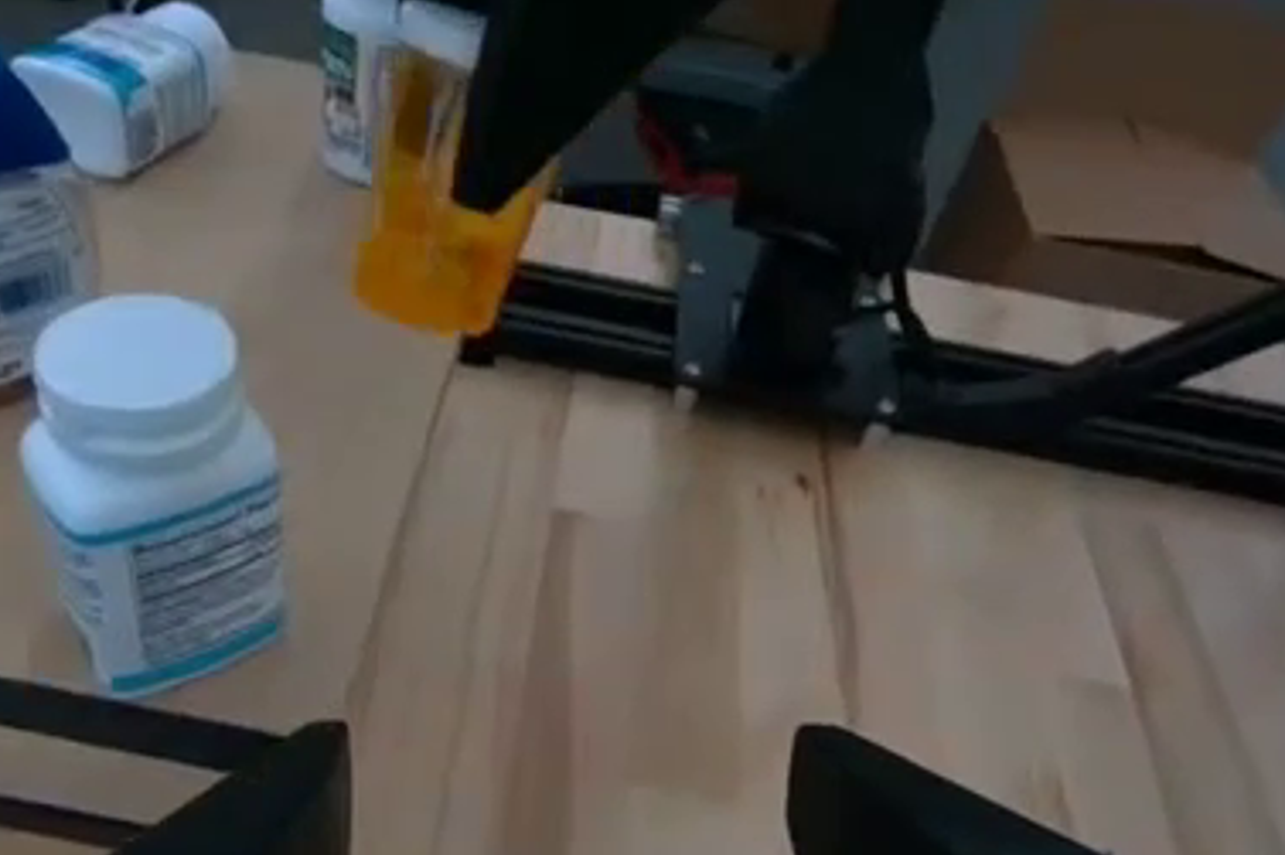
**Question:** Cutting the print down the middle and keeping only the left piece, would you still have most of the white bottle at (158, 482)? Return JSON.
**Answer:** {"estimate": "yes"}

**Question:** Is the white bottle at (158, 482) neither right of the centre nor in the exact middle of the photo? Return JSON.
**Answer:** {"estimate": "yes"}

